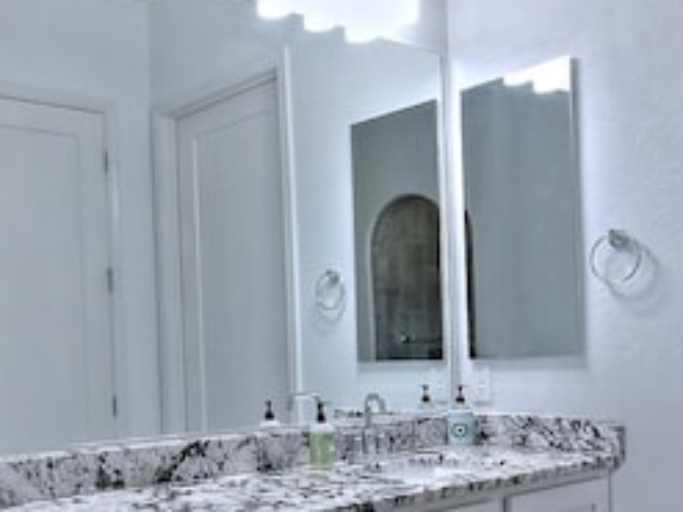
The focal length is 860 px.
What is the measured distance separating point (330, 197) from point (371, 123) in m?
0.30

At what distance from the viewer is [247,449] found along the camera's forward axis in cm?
220

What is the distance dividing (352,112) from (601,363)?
102 cm

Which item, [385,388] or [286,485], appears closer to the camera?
[286,485]

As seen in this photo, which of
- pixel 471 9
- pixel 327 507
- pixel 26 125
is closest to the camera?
pixel 327 507

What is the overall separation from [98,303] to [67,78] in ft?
1.75

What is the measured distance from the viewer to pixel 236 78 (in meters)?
2.39

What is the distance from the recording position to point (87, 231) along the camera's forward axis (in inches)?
79.7

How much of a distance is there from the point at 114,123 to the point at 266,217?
531mm

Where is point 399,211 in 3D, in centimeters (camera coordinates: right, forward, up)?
(16, 280, 13)

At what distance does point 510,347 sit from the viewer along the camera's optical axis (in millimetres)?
2737

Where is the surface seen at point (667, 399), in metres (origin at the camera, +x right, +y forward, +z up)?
(0.83, 2.39, -0.39)

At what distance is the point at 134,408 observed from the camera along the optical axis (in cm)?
202

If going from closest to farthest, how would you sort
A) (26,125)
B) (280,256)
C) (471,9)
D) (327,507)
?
(327,507), (26,125), (280,256), (471,9)

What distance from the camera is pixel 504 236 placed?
9.12ft

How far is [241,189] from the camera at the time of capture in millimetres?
2371

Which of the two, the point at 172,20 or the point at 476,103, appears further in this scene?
the point at 476,103

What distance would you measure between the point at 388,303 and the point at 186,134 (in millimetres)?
857

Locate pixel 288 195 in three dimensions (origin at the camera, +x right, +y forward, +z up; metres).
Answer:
(-0.16, 2.50, 0.17)

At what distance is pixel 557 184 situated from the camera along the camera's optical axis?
8.74 ft

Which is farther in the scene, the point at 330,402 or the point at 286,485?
the point at 330,402

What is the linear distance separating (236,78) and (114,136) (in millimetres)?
436

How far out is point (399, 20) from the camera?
2801 mm
